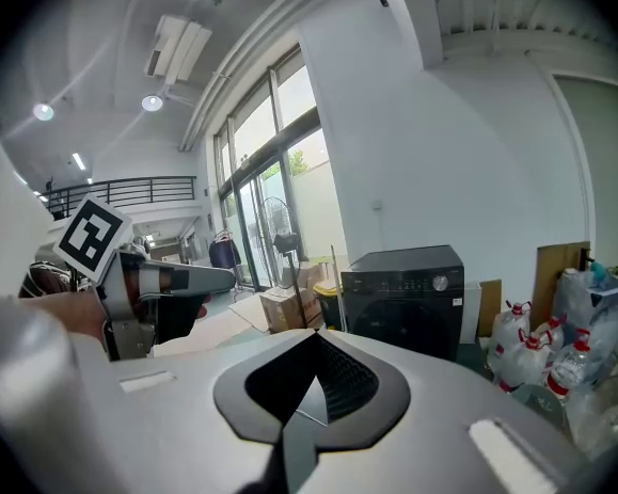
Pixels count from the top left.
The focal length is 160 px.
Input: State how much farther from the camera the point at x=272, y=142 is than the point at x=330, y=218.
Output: 0.31 metres
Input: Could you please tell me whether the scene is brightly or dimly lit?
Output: Brightly lit
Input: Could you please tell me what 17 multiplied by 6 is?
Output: It is 102
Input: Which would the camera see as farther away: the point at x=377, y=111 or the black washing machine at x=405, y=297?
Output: the point at x=377, y=111
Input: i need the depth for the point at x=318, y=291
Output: 1.53 metres
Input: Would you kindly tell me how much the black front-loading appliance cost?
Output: I'm sorry, but the photo doesn't show what it cost.
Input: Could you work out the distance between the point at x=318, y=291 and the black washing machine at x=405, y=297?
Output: 0.98 metres
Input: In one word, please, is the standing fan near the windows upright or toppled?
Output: Upright
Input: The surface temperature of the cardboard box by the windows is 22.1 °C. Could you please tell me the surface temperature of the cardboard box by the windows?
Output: 22.1 °C
